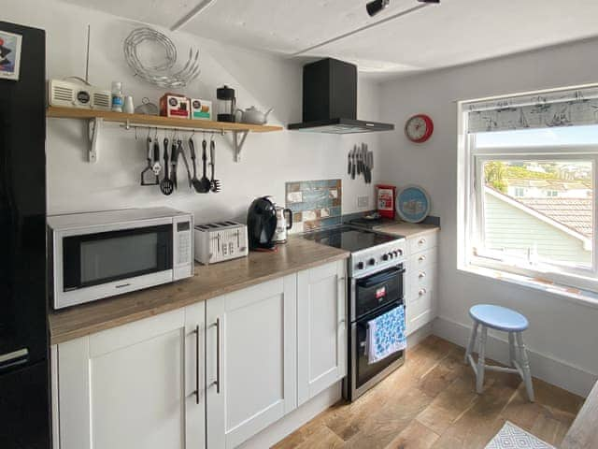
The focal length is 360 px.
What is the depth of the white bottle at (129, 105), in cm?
160.2
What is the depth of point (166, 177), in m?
1.92
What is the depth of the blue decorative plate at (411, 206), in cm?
302.1
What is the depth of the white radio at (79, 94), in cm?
147.9
